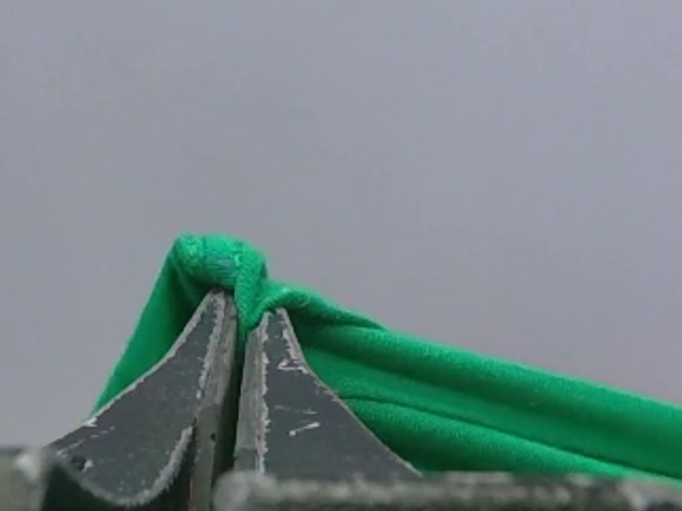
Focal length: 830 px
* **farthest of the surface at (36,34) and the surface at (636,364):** surface at (636,364)
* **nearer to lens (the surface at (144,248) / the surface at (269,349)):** surface at (269,349)
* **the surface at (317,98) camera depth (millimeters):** 785
